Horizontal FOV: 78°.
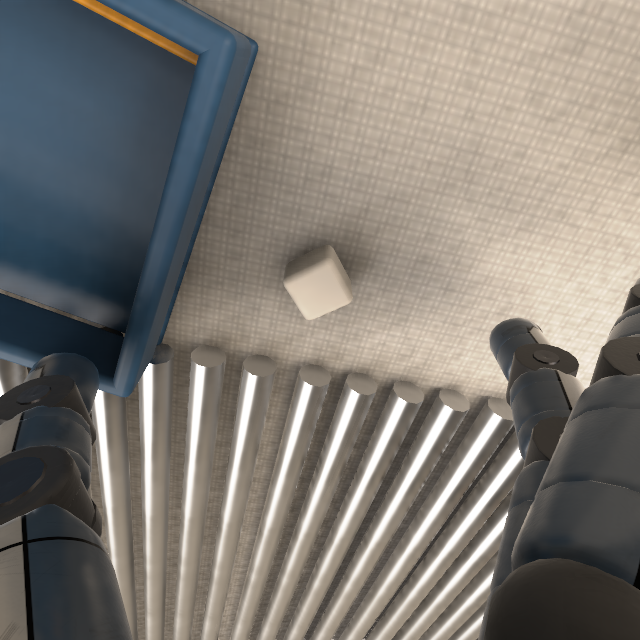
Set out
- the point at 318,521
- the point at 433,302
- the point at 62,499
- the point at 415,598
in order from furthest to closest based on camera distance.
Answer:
the point at 415,598, the point at 318,521, the point at 433,302, the point at 62,499

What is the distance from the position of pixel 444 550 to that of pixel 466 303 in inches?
7.22

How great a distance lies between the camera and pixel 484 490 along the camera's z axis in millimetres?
231

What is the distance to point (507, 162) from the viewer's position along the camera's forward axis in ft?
0.474

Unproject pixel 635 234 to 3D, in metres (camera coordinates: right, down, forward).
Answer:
(0.126, -0.034, 0.159)

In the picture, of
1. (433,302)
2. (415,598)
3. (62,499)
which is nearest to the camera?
(62,499)

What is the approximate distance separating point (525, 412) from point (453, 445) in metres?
0.141

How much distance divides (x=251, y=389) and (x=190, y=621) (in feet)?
0.886

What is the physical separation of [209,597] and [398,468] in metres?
0.189

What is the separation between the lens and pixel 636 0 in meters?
0.119

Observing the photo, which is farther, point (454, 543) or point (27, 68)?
point (454, 543)

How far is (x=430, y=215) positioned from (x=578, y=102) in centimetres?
5.9

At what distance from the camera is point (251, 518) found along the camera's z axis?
268mm

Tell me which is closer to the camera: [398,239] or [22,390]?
[22,390]

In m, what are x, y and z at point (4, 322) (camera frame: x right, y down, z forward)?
(-0.119, 0.001, 0.149)

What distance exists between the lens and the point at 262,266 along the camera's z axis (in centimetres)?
16.7

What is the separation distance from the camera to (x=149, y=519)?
0.242m

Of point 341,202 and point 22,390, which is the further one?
point 341,202

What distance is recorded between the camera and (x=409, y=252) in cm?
16.4

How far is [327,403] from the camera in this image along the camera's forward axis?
0.689 feet

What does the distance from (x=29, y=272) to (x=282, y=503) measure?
17.5 cm

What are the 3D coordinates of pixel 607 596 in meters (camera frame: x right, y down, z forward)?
(0.027, 0.025, 0.037)

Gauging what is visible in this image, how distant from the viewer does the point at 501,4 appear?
0.120 meters
